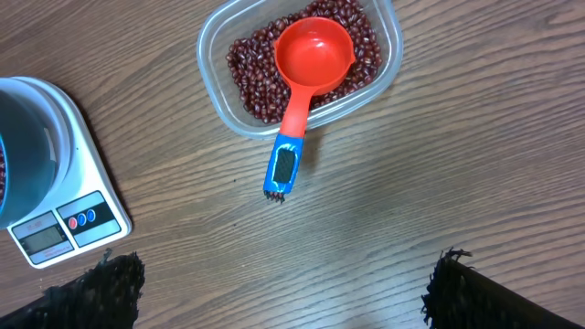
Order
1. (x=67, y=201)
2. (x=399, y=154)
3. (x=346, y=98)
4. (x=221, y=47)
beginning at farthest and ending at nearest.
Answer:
(x=67, y=201) → (x=399, y=154) → (x=221, y=47) → (x=346, y=98)

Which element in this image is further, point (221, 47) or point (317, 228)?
point (317, 228)

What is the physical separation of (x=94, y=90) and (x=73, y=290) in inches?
14.03

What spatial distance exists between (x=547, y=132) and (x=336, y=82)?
0.685 ft

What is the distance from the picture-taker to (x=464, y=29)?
0.910 ft

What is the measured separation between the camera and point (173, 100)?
335mm

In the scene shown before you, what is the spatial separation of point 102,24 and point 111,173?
0.571 feet

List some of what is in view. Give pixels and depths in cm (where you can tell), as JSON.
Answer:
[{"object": "red scoop", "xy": [312, 56], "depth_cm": 26.8}, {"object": "clear container", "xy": [209, 55]}]

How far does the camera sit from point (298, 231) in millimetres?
327

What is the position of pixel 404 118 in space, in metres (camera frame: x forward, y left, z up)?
(0.295, -0.114, 0.045)

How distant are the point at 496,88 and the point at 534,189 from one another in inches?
4.10

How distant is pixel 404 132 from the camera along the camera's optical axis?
297 mm

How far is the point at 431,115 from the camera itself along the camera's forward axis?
0.291 m

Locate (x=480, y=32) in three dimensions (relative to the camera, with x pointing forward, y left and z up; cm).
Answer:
(27.5, -17.9, 12.3)

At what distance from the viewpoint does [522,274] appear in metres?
0.292

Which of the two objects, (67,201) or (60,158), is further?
(67,201)

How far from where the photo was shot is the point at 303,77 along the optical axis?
0.266m

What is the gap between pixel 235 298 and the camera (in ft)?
1.146
